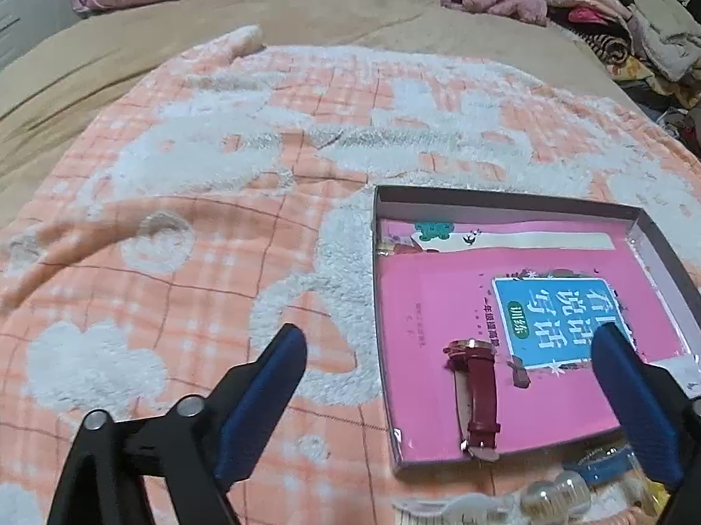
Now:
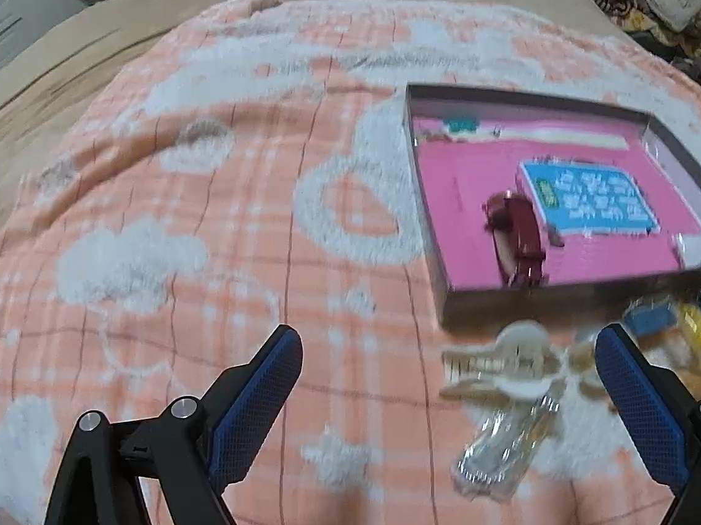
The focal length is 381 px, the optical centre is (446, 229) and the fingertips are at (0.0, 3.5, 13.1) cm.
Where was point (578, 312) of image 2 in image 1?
[533, 457]
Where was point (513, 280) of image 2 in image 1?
[464, 449]
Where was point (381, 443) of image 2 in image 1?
out of view
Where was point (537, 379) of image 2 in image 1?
out of view
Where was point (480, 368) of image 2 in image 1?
[427, 524]
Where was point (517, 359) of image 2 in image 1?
out of view
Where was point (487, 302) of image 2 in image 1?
[439, 463]
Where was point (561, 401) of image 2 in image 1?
out of view
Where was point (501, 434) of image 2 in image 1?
out of view
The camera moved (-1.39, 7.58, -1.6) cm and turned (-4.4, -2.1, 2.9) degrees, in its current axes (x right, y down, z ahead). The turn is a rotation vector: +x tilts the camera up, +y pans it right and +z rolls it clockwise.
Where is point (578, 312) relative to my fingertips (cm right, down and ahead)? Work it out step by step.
Same point in image 1: (533, 457)
Lens distortion: too large to triangulate
Estimated depth ≈ 23.9 cm
Right of the camera ≈ 8.8 cm
Down from the camera ≈ 5.6 cm
From the fingertips = (right, down, depth) - fingertips = (8.8, 5.6, 23.9) - (0.0, 3.5, 13.1) = (8.8, 2.1, 10.8) cm
Between the fingers? no
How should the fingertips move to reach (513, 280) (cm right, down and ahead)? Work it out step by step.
Same point in image 1: (464, 449)
Lens distortion: too large to triangulate
Estimated depth ≈ 20.4 cm
Right of the camera = (x - centre x) * depth / focal length = (513 - 446) * 20.4 / 381 = 3.6 cm
Down from the camera = (y - centre y) * depth / focal length = (280 - 229) * 20.4 / 381 = 2.7 cm
From the fingertips = (right, down, depth) - fingertips = (3.6, 2.7, 20.4) - (0.0, 3.5, 13.1) = (3.6, -0.8, 7.3) cm
Between the fingers? no
